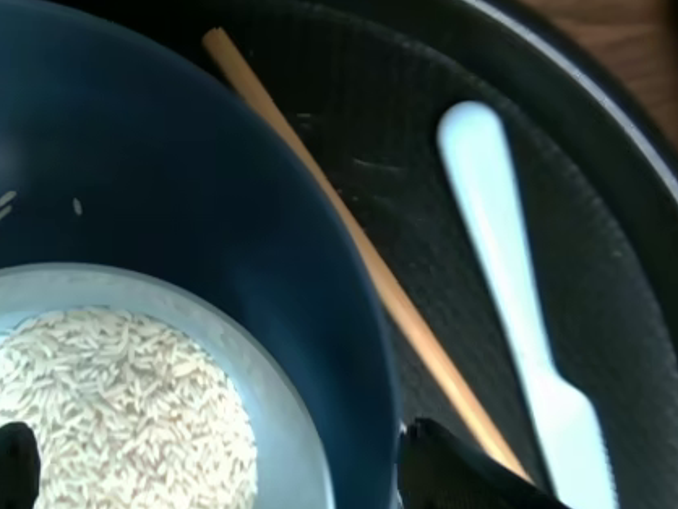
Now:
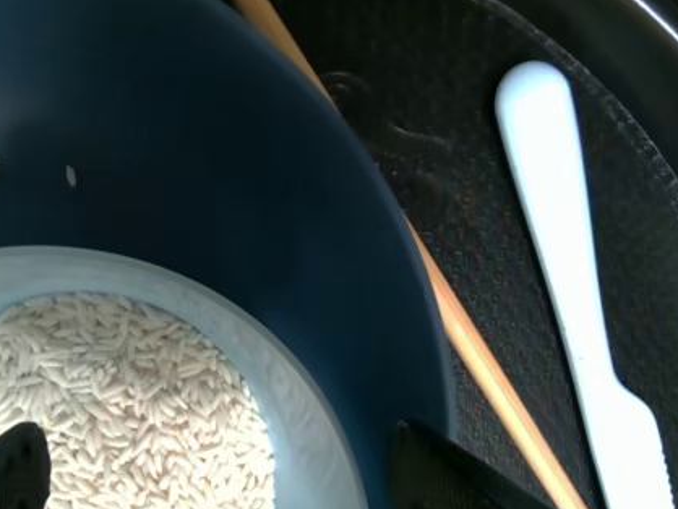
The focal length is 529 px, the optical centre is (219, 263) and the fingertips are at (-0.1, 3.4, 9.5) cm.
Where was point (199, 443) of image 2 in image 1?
[191, 433]
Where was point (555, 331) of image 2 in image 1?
[500, 332]
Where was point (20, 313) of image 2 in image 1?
[35, 325]
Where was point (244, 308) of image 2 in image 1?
[227, 313]
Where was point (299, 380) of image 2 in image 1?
[274, 376]
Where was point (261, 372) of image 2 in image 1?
[243, 369]
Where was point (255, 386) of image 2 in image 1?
[238, 382]
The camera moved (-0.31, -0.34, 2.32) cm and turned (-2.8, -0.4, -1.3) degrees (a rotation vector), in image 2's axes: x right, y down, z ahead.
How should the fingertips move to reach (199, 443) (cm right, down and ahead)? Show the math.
Match in image 1: (191, 433)
Lens distortion: small
Corrected for the turn = (191, 433) rotated by (2.8, 0.4, 1.3) degrees = (192, 404)
Disparity in y = 404 - 443 = -39 px
Pixels from centre = 404 - 263 = 141 px
Depth = (focal length · move down - pixels from centre · move ahead) / disparity = (529 · (-0.34) - 141 · 2.32) / (-39) = (-179.86 - 327.12) / (-39) = -506.98 / (-39) = 13.0 cm
Right of the camera = (x - centre x) · depth / focal length = (199 - 219) · 13.0 / 529 = -0.5 cm
Down from the camera = (y - centre y) · depth / focal length = (443 - 263) · 13.0 / 529 = 4.4 cm
From the fingertips = (right, down, depth) - fingertips = (-0.5, 4.4, 13.0) - (-0.1, 3.4, 9.5) = (-0.4, 1.0, 3.5) cm
Is that point where the fingertips would close? no
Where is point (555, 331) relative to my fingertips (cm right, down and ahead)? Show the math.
Match in image 1: (500, 332)
Lens distortion: small
Corrected for the turn = (500, 332) rotated by (2.8, 0.4, 1.3) degrees = (502, 312)
Disparity in x = 502 - 555 = -53 px
Pixels from centre = 502 - 219 = 283 px
Depth = (focal length · move right - pixels from centre · move ahead) / disparity = (529 · (-0.31) - 283 · 2.32) / (-53) = (-163.99 - 656.56) / (-53) = -820.55 / (-53) = 15.5 cm
Right of the camera ≈ 10.0 cm
Down from the camera ≈ 2.0 cm
From the fingertips = (right, down, depth) - fingertips = (10.0, 2.0, 15.5) - (-0.1, 3.4, 9.5) = (10.1, -1.4, 6.0) cm
Is that point where the fingertips would close? no
